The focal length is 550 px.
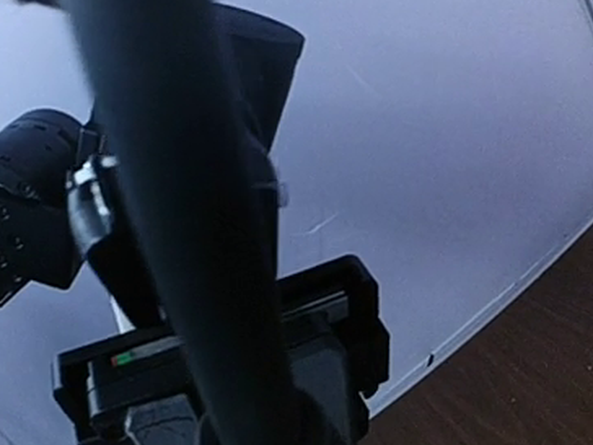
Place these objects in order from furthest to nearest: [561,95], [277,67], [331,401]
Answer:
[561,95] > [277,67] > [331,401]

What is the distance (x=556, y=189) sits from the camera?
689 millimetres

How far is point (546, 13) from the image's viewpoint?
61.6cm

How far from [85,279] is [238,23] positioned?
1.335 ft

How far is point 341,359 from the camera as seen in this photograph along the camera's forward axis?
0.449 ft

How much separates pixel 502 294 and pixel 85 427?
0.645m

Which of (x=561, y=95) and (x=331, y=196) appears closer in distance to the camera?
(x=331, y=196)

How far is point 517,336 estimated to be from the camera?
1.939 feet

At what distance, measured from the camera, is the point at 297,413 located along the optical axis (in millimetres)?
71

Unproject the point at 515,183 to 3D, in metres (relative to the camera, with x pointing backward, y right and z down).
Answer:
(-0.664, 0.278, -0.048)

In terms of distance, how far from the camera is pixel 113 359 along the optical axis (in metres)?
0.144

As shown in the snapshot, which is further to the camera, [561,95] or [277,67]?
[561,95]

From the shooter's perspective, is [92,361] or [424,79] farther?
[424,79]

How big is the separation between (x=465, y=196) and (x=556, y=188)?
15.4 cm

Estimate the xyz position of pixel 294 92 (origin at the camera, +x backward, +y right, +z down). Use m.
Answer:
(-0.548, -0.002, -0.131)

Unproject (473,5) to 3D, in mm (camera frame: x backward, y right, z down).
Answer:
(-582, 207, -246)

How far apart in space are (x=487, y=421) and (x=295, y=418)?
527 mm

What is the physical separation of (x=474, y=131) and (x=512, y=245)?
16.6cm

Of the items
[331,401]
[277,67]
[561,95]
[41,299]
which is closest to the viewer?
[331,401]

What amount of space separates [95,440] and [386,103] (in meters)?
0.503

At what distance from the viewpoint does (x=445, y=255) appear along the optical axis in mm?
659

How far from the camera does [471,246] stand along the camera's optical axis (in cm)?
66.8

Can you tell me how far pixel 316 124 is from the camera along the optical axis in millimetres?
565
